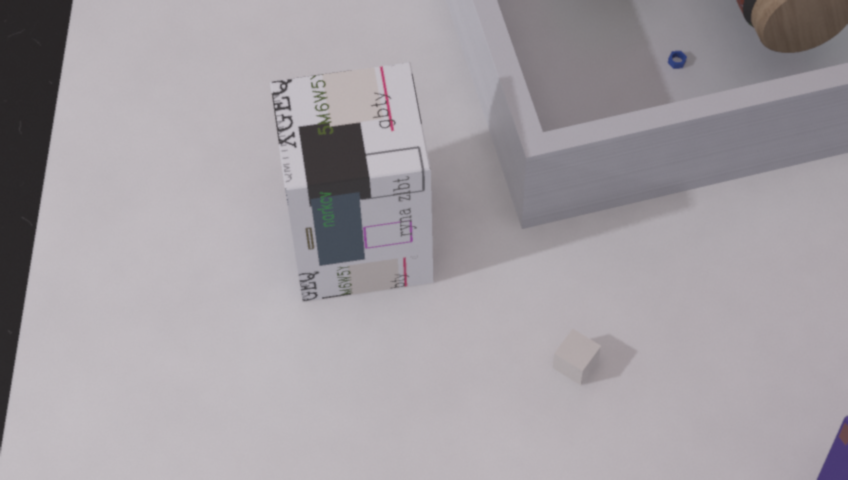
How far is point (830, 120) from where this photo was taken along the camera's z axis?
39.77 inches

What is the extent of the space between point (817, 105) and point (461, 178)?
20.1 cm

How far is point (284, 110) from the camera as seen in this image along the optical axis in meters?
0.925

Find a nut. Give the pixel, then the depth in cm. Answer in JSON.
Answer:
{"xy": [677, 55], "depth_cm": 107.6}

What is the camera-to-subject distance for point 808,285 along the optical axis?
1.006 m

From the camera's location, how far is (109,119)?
106.6cm

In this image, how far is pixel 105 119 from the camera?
106.6cm

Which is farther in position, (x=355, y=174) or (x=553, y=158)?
(x=553, y=158)

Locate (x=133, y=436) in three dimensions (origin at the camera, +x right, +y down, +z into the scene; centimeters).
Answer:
(-15.3, 10.3, 96.8)

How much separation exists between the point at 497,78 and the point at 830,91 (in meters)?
0.178

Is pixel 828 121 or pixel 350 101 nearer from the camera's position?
pixel 350 101

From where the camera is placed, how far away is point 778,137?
1012mm

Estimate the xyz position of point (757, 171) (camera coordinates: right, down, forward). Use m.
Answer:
(0.188, -0.039, 1.039)

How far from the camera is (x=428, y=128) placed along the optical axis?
106.0 centimetres

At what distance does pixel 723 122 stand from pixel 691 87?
9.0 centimetres

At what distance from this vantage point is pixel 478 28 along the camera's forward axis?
101.5cm

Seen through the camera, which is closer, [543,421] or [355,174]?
[355,174]

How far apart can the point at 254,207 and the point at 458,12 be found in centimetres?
16.6
